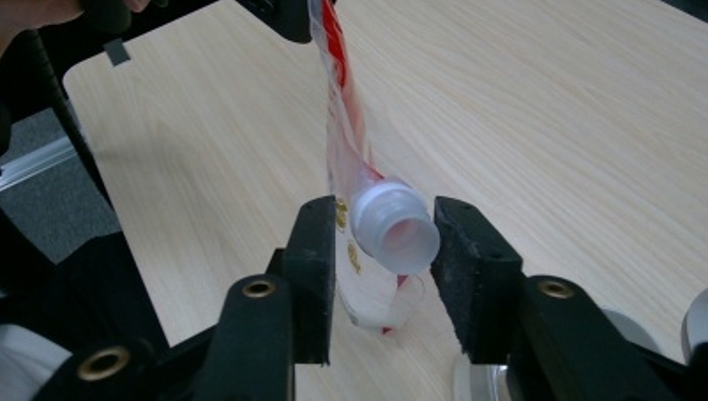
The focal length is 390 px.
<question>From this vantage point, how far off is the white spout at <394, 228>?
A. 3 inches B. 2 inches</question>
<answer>A</answer>
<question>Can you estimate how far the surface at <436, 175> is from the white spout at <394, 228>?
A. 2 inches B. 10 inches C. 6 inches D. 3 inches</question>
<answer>B</answer>
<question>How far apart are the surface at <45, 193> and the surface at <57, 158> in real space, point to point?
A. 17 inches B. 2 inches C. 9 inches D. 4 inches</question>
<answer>D</answer>
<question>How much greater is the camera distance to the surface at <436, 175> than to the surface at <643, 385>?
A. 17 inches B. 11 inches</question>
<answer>B</answer>
